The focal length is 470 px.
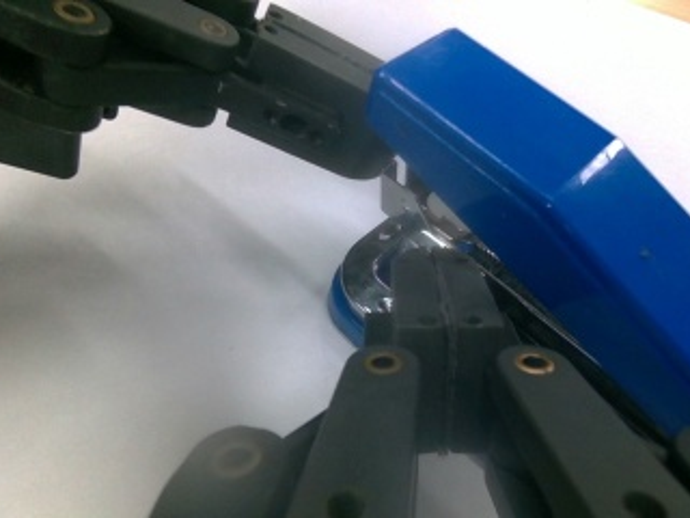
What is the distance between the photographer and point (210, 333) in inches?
5.32

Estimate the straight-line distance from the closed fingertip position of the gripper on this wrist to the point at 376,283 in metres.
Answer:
0.014

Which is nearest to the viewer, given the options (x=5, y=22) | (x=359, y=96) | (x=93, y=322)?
(x=5, y=22)

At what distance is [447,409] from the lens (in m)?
0.071

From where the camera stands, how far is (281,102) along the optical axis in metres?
0.096

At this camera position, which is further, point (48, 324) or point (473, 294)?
point (48, 324)

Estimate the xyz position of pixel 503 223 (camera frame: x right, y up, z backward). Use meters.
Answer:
(0.028, 0.006, -0.082)

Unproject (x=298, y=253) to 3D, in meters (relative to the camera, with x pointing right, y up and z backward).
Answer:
(-0.014, 0.002, -0.149)

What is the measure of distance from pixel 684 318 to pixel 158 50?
10.0 centimetres

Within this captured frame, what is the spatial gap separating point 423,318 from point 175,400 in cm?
7.9

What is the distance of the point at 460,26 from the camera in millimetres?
230

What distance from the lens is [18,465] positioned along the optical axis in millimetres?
119

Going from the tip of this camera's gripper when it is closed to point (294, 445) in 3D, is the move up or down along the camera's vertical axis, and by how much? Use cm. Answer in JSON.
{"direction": "down", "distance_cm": 1.6}

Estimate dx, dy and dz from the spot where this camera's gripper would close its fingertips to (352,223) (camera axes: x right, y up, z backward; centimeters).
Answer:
(-1.6, 1.8, -4.4)

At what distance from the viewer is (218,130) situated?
19.3 cm

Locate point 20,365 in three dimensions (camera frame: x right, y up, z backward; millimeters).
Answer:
(-88, -29, -135)

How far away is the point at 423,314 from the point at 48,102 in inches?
2.70

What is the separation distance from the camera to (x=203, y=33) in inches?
3.30

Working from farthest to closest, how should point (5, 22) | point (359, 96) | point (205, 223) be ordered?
point (205, 223), point (359, 96), point (5, 22)

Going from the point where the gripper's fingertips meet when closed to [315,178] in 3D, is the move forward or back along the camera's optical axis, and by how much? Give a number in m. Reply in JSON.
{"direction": "forward", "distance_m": 0.059}

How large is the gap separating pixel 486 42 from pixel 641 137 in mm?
90

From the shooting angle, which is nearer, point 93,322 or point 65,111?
point 65,111

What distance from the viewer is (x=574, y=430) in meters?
0.050

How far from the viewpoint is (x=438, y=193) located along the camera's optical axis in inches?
3.54

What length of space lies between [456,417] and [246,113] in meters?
0.071

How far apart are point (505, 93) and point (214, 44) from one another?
0.053 meters
